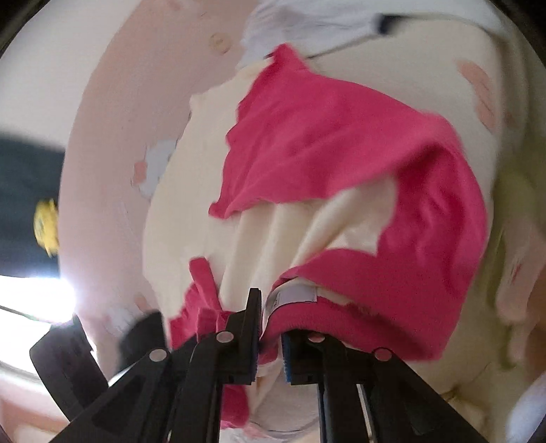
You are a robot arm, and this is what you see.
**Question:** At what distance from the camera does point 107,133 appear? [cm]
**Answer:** approx. 45.4 centimeters

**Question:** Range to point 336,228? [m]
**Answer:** approx. 0.148 meters

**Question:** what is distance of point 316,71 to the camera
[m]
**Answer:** approx. 0.195 meters

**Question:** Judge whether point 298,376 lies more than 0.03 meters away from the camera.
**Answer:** yes

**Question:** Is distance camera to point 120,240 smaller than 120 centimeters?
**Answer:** yes

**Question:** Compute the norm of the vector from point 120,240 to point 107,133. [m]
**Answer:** approx. 0.334 meters

